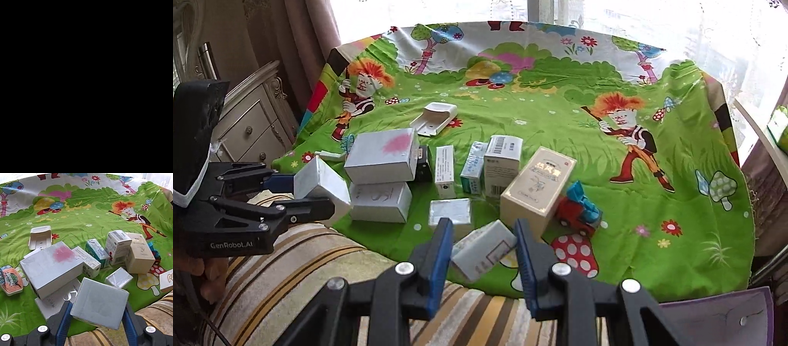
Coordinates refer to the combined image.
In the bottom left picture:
> Ranking the grey-white box seen at (99, 305) and the green cartoon cloth seen at (76, 216) by distance from the camera, which comes out farther?
Options: the green cartoon cloth | the grey-white box
the green cartoon cloth
> I need the width of the grey-white box seen at (99, 305).
Options: 39 millimeters | 68 millimeters
39 millimeters
> Give me the range from the camera to the white plastic holder seen at (41, 237).
Options: 333 millimeters | 548 millimeters
333 millimeters
> Could you tell me how far apart the green cartoon cloth seen at (76, 216) and the grey-white box seen at (99, 305) really are?
Options: 197 millimeters | 890 millimeters | 92 millimeters | 418 millimeters
418 millimeters
